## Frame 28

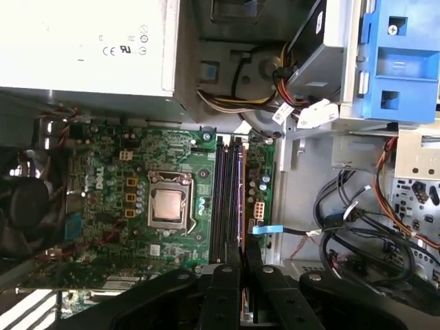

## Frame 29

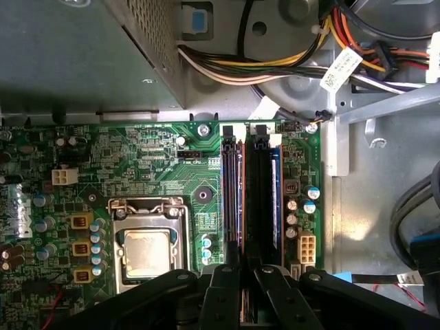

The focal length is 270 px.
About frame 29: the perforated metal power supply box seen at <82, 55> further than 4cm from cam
Yes.
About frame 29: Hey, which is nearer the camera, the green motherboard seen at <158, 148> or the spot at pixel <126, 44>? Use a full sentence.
Checking the green motherboard seen at <158, 148> against the spot at pixel <126, 44>, the one with less depth is the spot at pixel <126, 44>.
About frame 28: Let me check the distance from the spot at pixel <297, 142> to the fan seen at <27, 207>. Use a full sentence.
Between the spot at pixel <297, 142> and the fan seen at <27, 207>, the distance is 28.1cm.
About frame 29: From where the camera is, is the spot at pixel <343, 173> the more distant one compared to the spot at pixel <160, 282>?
Yes.
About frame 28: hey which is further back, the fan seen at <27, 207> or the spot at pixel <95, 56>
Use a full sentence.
Measured from the camera, the farther of the fan seen at <27, 207> and the spot at pixel <95, 56> is the fan seen at <27, 207>.
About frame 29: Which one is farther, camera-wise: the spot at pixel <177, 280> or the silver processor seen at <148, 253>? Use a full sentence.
Of the spot at pixel <177, 280> and the silver processor seen at <148, 253>, the camera is farther from the silver processor seen at <148, 253>.
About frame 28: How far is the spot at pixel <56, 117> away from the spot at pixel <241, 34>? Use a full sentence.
The spot at pixel <56, 117> and the spot at pixel <241, 34> sit about 21.2cm from each other.
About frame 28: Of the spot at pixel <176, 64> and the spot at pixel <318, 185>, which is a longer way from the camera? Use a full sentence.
Seen from the camera, of the spot at pixel <176, 64> and the spot at pixel <318, 185> the further one is the spot at pixel <318, 185>.
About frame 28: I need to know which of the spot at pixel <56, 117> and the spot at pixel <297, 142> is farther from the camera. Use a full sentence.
Between the spot at pixel <56, 117> and the spot at pixel <297, 142>, the object deeper in the scene is the spot at pixel <297, 142>.
